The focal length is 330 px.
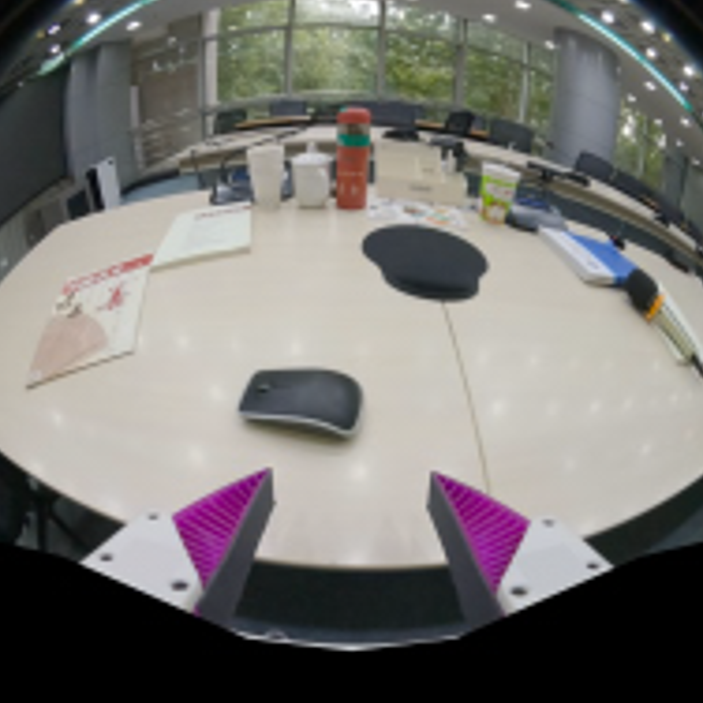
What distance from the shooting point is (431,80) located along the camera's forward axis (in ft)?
12.15

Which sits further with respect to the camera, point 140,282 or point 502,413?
point 140,282

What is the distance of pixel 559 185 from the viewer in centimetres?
153.0

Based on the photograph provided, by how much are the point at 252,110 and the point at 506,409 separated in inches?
220.03

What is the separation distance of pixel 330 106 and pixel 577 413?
3.07 meters

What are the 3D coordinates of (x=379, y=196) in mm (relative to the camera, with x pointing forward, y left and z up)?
(710, -66, 366)

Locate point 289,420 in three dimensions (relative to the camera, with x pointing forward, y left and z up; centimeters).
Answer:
(25.7, 5.0, -5.6)

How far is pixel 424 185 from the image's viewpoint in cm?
68.5

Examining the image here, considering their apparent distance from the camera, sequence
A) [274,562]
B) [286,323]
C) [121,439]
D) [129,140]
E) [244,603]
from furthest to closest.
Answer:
[129,140] → [244,603] → [286,323] → [121,439] → [274,562]

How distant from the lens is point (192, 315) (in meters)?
0.38

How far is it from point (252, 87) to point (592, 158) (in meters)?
4.89

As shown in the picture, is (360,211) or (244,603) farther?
(244,603)

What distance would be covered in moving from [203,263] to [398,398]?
1.252 ft

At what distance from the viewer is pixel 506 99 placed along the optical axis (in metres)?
3.75

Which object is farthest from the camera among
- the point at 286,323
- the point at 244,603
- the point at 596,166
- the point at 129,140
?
the point at 129,140

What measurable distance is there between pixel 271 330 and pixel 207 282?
15.9 cm

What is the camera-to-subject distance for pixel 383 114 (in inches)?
97.51

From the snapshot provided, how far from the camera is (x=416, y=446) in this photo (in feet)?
0.87

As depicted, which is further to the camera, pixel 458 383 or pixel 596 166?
pixel 596 166

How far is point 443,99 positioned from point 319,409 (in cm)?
574.0

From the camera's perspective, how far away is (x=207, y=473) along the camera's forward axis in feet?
0.78

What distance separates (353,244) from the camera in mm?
526

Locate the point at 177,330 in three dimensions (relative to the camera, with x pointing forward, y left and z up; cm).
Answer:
(36.1, 21.3, 2.6)
